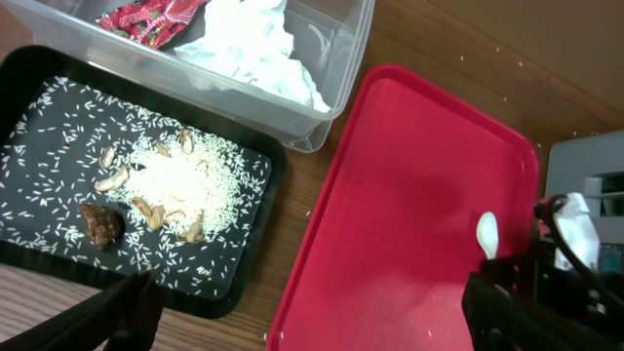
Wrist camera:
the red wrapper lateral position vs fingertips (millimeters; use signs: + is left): 185
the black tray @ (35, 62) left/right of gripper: left
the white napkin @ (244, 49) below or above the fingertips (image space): above
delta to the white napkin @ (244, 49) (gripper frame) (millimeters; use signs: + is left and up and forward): (75, 45, 297)
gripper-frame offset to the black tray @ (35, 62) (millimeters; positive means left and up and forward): (268, 37, 249)
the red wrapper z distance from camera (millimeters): 349
